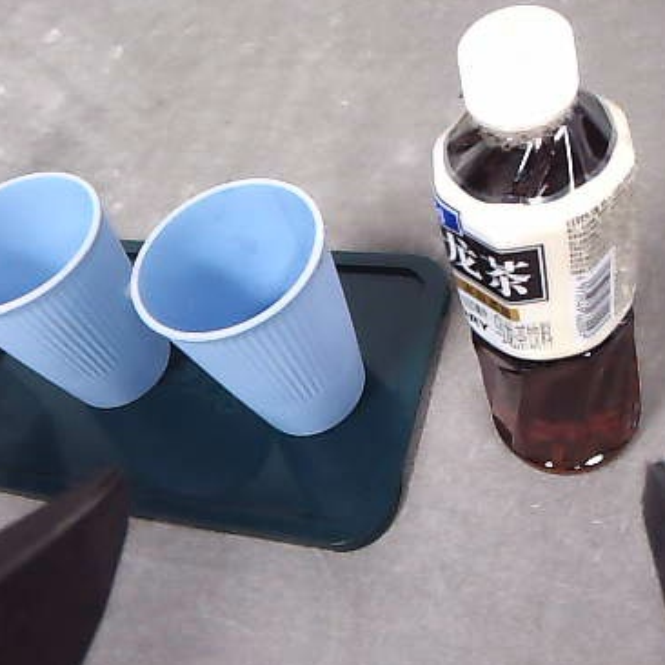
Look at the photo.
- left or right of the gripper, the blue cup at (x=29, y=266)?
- Left.
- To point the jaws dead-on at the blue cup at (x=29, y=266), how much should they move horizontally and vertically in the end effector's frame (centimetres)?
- 17.5 centimetres to the left, 6.1 centimetres down.
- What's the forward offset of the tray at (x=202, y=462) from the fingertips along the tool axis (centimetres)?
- 24.0 centimetres.
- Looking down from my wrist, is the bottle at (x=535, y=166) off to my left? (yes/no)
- No.
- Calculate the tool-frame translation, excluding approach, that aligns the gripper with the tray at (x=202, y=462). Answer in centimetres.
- 8.9 centimetres to the left, 14.9 centimetres down.
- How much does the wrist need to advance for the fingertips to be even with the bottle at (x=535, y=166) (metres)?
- 0.119 metres.
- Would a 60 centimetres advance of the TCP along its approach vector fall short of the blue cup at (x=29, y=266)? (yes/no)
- No.
